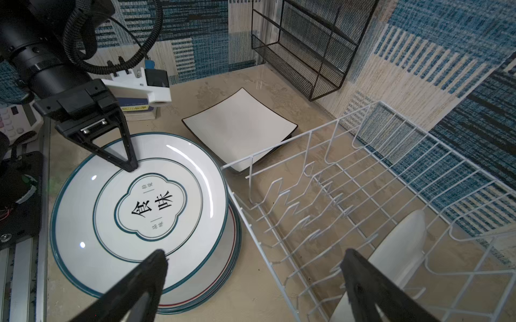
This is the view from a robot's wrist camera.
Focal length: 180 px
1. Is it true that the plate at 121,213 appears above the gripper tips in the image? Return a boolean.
True.
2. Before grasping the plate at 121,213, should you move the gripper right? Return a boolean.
False
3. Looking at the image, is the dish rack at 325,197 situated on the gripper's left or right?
Right.
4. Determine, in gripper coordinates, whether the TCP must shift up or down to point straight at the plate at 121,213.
Down.
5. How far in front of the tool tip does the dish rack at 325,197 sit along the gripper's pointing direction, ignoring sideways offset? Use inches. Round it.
Around 11 in.
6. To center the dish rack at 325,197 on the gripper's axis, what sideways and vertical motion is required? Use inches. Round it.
6 in right, then 7 in down.
